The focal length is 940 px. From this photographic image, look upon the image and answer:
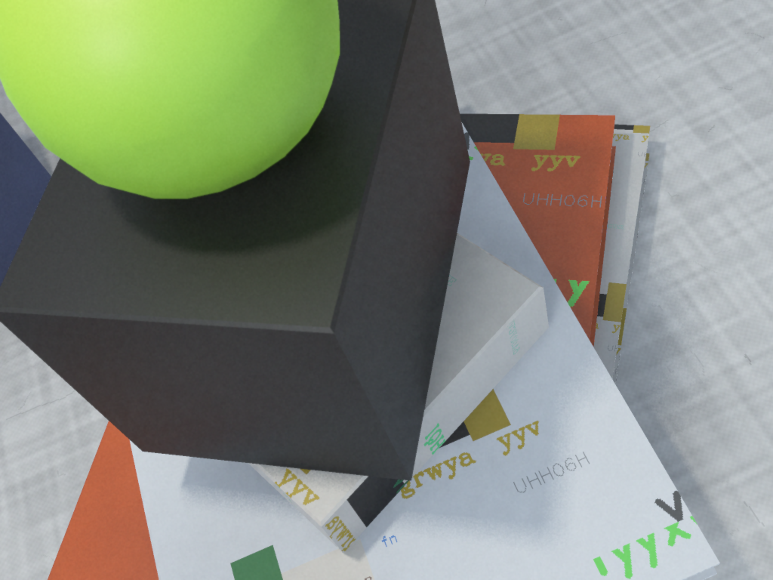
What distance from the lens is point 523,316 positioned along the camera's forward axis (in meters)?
0.270

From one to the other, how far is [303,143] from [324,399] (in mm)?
57

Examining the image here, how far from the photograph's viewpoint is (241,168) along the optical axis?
181 millimetres

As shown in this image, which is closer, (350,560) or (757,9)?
(350,560)

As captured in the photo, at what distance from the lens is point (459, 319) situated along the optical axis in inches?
10.60

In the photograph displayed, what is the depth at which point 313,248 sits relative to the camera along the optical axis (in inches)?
7.57

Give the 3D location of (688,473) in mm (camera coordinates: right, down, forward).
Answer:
(97, 59, 302)

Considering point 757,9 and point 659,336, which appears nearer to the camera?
point 659,336

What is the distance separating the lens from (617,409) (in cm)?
27.1

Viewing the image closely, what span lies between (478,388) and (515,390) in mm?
14

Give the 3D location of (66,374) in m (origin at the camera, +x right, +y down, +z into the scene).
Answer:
(-0.077, 0.020, 0.227)

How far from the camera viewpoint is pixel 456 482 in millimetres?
269

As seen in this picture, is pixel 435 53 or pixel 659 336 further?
pixel 659 336

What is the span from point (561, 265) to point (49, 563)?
208mm

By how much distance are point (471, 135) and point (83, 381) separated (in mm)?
181

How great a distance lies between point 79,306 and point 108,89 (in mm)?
55

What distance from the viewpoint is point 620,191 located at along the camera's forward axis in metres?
0.346

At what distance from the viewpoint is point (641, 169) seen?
0.349 metres

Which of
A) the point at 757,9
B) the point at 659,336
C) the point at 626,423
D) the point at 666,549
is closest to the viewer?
the point at 666,549

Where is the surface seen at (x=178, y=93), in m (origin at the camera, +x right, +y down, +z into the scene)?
(-0.036, -0.034, 0.162)

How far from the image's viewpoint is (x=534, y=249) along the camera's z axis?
30.6 centimetres

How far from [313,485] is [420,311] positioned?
5.5cm

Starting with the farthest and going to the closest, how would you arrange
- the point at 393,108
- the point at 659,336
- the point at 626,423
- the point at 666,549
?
the point at 659,336 → the point at 626,423 → the point at 666,549 → the point at 393,108
